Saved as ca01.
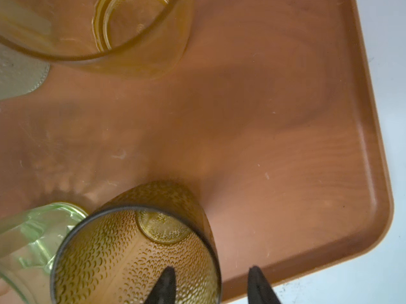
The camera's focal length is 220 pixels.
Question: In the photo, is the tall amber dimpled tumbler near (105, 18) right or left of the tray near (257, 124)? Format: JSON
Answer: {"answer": "left"}

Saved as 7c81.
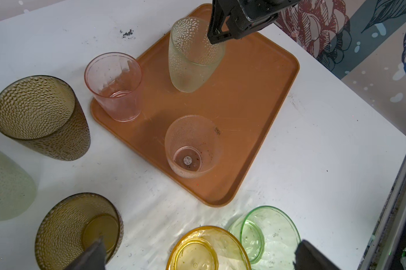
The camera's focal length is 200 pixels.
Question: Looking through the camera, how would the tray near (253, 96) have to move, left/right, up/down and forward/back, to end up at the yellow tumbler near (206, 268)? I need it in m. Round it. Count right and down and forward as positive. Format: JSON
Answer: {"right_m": -0.10, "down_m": 0.24, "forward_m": -0.13}

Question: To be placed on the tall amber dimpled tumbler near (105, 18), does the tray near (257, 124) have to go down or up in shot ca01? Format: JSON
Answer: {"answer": "up"}

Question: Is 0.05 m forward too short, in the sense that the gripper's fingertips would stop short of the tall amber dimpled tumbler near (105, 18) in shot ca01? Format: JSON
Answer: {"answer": true}

